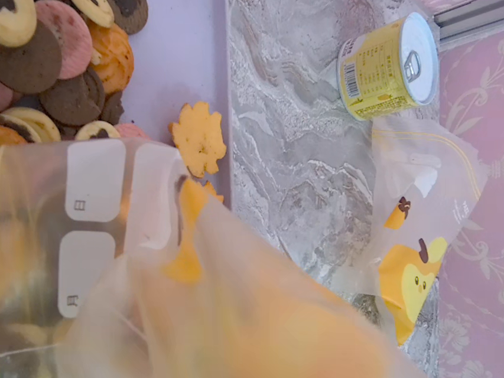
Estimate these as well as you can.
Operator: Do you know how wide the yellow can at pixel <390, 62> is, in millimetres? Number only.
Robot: 94
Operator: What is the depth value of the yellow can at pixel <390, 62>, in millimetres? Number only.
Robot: 341
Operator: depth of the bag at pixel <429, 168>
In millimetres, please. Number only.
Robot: 375
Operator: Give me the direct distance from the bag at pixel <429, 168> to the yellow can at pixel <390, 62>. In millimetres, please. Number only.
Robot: 101
